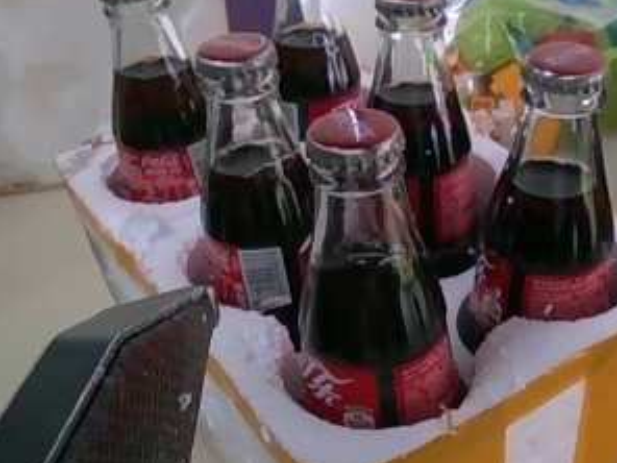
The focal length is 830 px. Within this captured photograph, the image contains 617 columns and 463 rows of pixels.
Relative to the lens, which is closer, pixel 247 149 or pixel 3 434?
pixel 3 434

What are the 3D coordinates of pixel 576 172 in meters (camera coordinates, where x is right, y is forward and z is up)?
(0.086, 0.258, 0.019)

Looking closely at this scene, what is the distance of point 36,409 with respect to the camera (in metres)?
0.068

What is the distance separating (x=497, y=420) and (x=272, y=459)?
0.072m

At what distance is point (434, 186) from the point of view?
320 mm

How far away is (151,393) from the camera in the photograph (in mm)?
82

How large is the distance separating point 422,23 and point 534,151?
0.074m

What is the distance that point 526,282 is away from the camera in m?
0.271

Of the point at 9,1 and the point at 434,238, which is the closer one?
the point at 434,238

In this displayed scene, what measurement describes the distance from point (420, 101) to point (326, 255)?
0.334ft

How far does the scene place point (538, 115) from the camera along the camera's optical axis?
25.3cm

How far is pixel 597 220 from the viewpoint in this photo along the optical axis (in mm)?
263

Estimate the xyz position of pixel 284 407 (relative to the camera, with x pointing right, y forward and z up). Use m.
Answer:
(-0.007, 0.255, -0.055)

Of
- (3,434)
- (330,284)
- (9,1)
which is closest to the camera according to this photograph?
(3,434)

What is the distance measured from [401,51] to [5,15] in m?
0.297

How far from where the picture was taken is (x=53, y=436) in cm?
6.5

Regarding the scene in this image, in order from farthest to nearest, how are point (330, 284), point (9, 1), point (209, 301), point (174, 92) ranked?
point (9, 1) → point (174, 92) → point (330, 284) → point (209, 301)

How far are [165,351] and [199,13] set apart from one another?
0.473 m

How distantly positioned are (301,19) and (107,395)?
324 millimetres

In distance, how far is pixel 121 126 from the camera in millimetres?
358

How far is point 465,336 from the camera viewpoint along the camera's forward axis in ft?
0.947

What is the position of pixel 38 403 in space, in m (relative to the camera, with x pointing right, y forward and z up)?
(-0.022, 0.069, -0.014)
